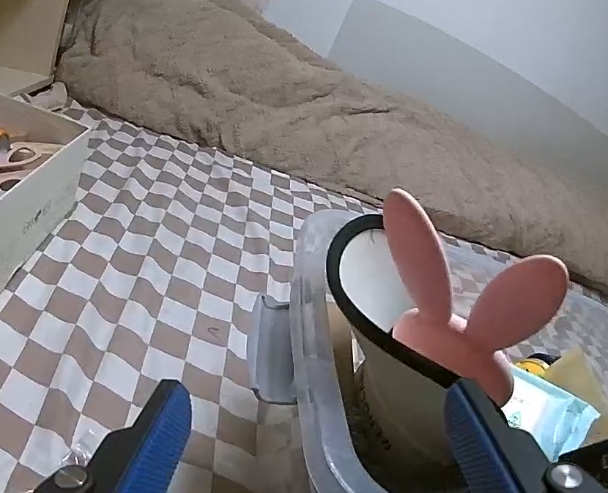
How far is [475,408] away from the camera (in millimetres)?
95

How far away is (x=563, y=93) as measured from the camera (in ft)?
3.707

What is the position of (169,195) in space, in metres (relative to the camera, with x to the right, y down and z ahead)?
(-0.200, -0.077, 0.650)

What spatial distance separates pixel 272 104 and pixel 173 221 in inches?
15.69

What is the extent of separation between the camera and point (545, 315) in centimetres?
15.5

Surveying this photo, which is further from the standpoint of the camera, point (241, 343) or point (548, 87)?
point (548, 87)

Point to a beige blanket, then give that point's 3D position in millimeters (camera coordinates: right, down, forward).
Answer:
(289,105), at (-30, -292, 906)

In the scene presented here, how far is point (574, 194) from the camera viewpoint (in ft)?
3.339

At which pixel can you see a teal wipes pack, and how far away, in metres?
(553, 412), 0.272 metres

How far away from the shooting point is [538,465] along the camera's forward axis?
74 millimetres

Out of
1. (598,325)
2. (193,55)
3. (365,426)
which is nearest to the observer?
(365,426)

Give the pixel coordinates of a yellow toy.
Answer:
(531,364)

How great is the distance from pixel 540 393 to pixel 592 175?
4.225 ft

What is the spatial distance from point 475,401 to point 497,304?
3.35 inches

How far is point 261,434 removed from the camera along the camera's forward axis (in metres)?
0.384

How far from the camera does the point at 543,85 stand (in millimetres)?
1123

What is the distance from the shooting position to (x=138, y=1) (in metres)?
0.786

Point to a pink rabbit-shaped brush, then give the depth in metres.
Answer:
[436, 309], 0.203 metres

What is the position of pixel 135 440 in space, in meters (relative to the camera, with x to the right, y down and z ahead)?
(-0.036, 0.041, 0.086)

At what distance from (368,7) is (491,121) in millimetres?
473

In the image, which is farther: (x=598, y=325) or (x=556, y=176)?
(x=556, y=176)

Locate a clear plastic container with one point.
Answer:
(319, 471)
